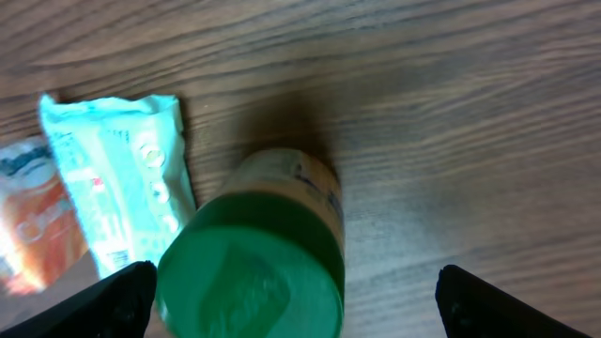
### what is distance of the spot at pixel 147,49 to the camera
(in meters) Number only.
0.158

### what is distance of the spot at pixel 477,155 to the camera
(in meters) Number only.
0.156

### what is distance of the spot at pixel 183,317 to the camera
(in meters) Number only.
0.103

